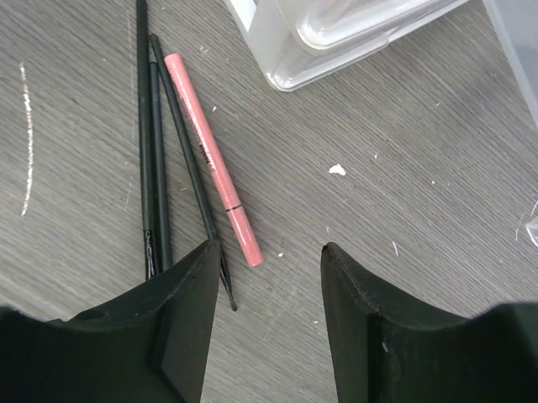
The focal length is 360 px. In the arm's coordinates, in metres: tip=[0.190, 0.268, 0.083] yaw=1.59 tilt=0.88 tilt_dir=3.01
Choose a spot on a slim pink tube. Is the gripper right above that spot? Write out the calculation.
Slim pink tube: at (174, 63)
Where the gripper would land: (249, 236)
Error right in the picture ≈ -0.042 m
Error up in the picture ≈ 0.095 m
Picture right, in the arm's axes = (cos(yaw), sin(yaw)) = (cos(1.59), sin(1.59)) = (-0.019, 1.000)
Picture up, in the arm's axes = (-sin(yaw), cos(yaw)) = (-1.000, -0.019)
Move = error right × picture right + error up × picture up = -0.042 × (-0.019, 1.000) + 0.095 × (-1.000, -0.019) = (-0.094, -0.044) m
Goal = tip + move = (0.190, 0.268) + (-0.094, -0.044) = (0.096, 0.224) m
Length of the move = √((-0.094)² + (-0.044)²) = 0.104 m
Lined up (within 0.02 m)? 0.104 ≥ 0.02, so no
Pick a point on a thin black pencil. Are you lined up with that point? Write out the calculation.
Thin black pencil: at (202, 197)
Where the gripper would land: (249, 236)
Error right in the picture ≈ -0.028 m
Error up in the picture ≈ 0.023 m
Picture right, in the arm's axes = (cos(yaw), sin(yaw)) = (cos(1.59), sin(1.59)) = (-0.019, 1.000)
Picture up, in the arm's axes = (-sin(yaw), cos(yaw)) = (-1.000, -0.019)
Move = error right × picture right + error up × picture up = -0.028 × (-0.019, 1.000) + 0.023 × (-1.000, -0.019) = (-0.022, -0.028) m
Goal = tip + move = (0.190, 0.268) + (-0.022, -0.028) = (0.168, 0.240) m
Length of the move = √((-0.022)² + (-0.028)²) = 0.036 m
Lined up (within 0.02 m)? 0.036 ≥ 0.02, so no
